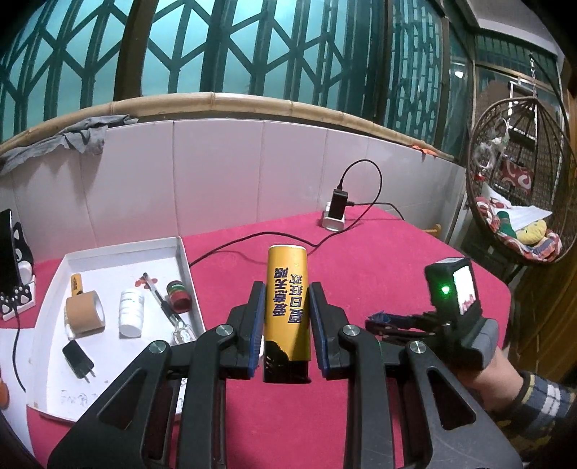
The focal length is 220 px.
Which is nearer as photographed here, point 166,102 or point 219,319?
point 219,319

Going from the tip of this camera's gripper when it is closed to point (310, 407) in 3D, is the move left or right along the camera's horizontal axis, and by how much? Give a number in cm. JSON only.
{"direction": "right", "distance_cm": 2.7}

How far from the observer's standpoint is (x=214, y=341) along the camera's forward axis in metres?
0.073

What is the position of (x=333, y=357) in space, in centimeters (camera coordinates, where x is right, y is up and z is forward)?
(1.7, -4.3, 7.0)

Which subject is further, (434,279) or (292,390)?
(292,390)

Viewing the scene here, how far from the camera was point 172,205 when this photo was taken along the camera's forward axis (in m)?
0.415

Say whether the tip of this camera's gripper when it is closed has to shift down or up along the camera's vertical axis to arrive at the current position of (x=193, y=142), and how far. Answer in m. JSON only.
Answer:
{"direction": "up", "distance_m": 0.220}

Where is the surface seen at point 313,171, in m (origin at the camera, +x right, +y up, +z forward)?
(0.074, 0.176, 0.582)

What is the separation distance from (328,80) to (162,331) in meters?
0.945

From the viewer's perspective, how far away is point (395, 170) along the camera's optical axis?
0.819 meters

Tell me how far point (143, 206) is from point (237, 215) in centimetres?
21.9

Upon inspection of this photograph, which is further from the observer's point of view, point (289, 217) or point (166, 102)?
point (289, 217)

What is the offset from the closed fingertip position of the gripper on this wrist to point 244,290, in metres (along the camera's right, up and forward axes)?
(-0.065, -0.051, 0.211)

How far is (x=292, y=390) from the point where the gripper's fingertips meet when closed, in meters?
0.157

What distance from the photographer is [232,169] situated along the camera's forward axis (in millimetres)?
455

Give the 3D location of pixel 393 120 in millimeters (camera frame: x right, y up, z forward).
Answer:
(603, 653, 1024)

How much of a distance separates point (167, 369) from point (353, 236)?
53.0 cm

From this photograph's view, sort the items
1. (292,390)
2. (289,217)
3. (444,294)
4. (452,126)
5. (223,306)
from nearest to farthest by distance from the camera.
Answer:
(444,294)
(292,390)
(223,306)
(289,217)
(452,126)

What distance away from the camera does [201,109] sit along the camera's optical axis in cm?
38.5

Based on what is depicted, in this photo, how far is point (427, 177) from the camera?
105.2cm

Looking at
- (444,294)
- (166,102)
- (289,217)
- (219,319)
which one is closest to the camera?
(444,294)

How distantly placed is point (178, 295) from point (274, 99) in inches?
18.62

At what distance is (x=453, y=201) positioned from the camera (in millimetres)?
1655

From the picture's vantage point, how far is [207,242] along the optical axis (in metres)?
0.449

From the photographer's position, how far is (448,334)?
0.151 metres

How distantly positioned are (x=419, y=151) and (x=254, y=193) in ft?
2.841

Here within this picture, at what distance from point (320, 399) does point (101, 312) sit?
309 millimetres
